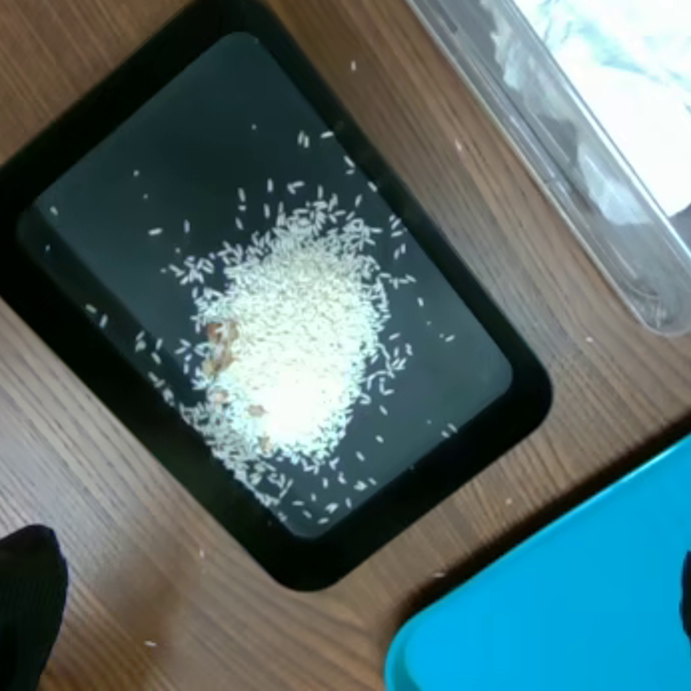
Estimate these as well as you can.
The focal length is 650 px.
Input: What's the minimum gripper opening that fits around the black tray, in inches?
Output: Around 8.1 inches across.
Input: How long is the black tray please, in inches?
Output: Estimated 11.6 inches.
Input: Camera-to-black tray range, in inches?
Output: Approximately 13.4 inches.
